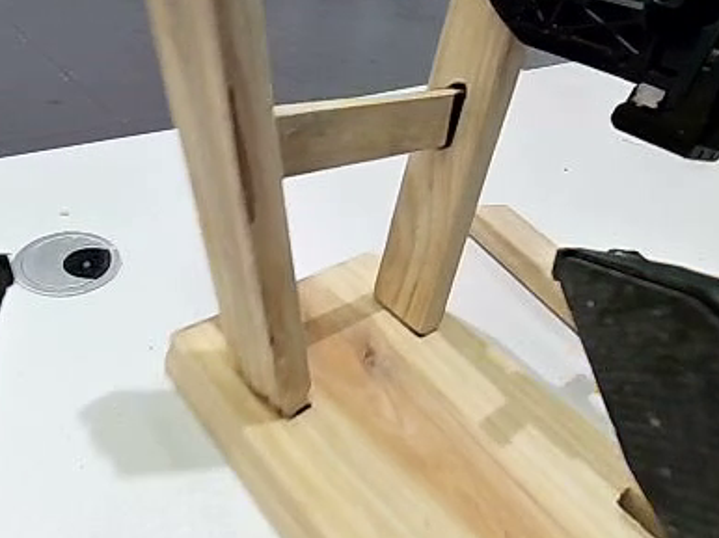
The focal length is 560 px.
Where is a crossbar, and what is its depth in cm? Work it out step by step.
Location: (364, 129)
Edge pixels: (368, 96), (377, 159)
Span in the image = √((377 - 368)² + (159 - 96)²) = 64 px
Actual span ≈ 2.6 cm
Distance = focal length × actual span / span in the image = 560 × 2.6 / 64 = 22.8 cm
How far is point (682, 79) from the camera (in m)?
0.182
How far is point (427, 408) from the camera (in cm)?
26.3
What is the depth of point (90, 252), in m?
0.344
